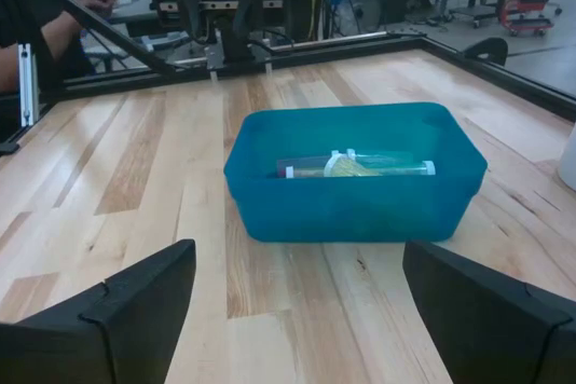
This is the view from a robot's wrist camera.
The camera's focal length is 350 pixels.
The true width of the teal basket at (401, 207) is 176 millimetres.
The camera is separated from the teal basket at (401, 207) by 249 millimetres.
